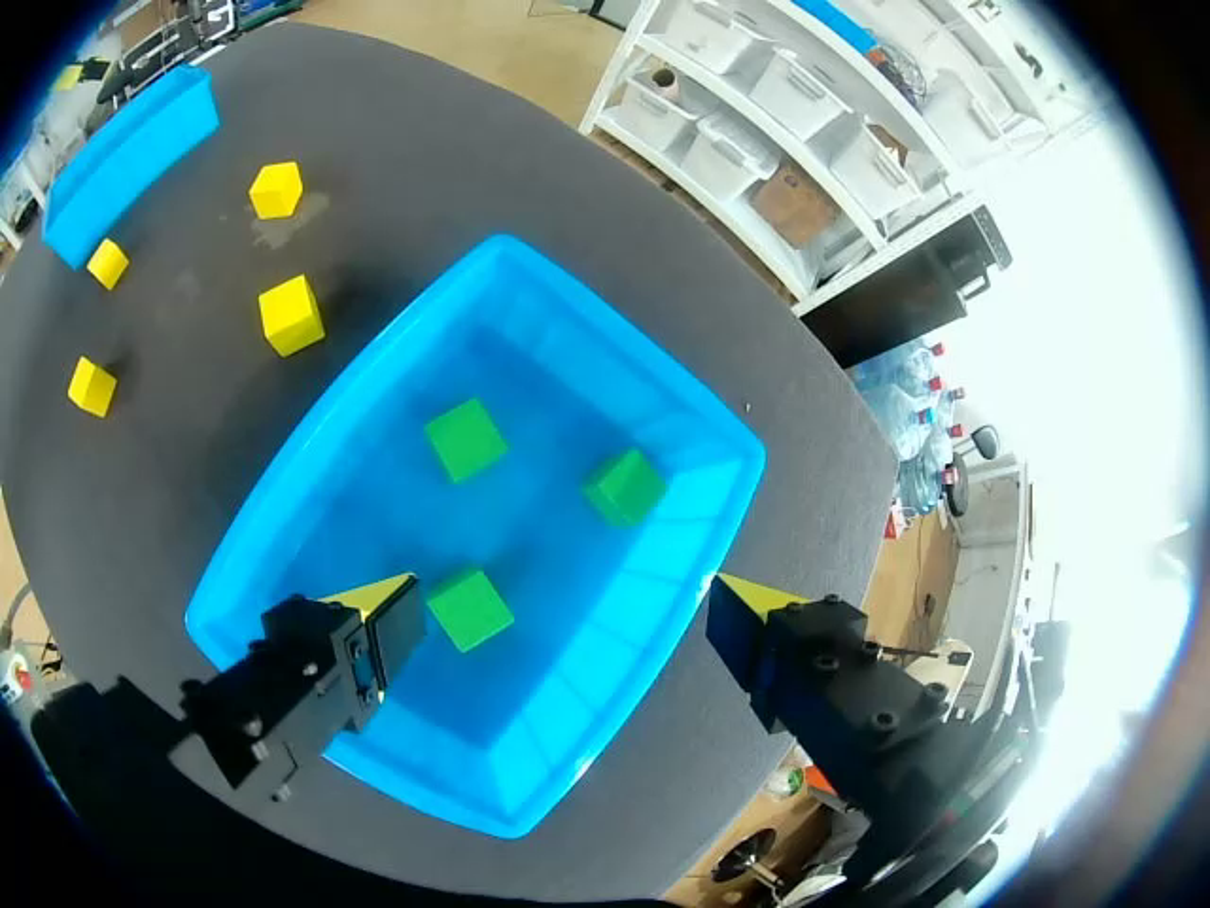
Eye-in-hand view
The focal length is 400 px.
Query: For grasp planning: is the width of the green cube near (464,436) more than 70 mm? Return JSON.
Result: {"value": false}
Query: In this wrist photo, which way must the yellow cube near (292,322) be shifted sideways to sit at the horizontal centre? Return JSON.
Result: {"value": "right"}
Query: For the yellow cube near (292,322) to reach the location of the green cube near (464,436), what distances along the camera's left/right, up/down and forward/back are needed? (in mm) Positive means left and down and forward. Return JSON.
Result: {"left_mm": -99, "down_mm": 60, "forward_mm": 11}
